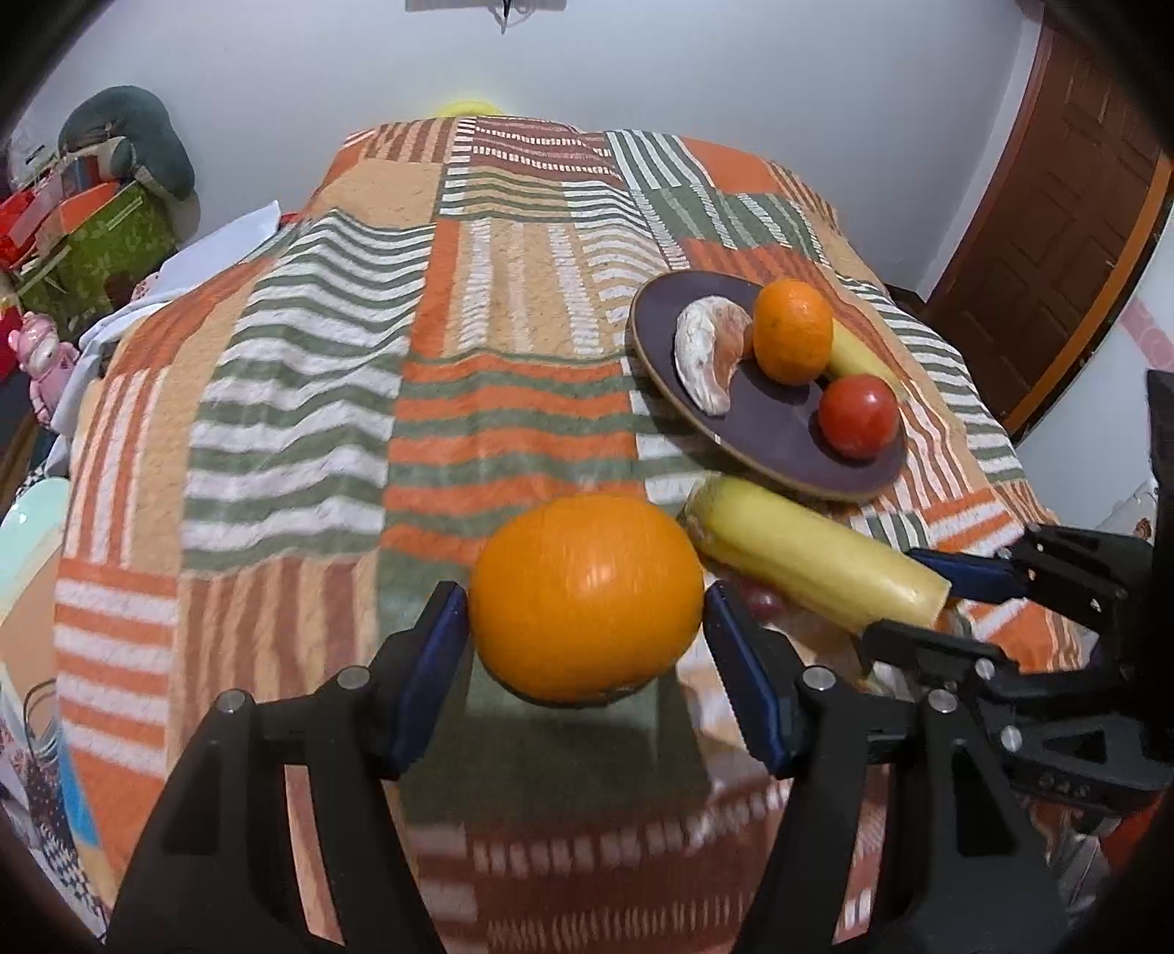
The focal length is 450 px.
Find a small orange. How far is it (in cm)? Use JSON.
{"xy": [585, 594], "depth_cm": 10.0}
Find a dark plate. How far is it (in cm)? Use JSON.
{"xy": [768, 428], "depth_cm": 23.3}
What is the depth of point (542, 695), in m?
0.105
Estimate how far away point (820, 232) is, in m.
0.446
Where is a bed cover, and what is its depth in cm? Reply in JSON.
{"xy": [307, 442], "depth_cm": 17.7}
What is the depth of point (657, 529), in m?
0.113
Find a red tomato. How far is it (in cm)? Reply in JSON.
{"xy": [858, 405], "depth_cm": 20.8}
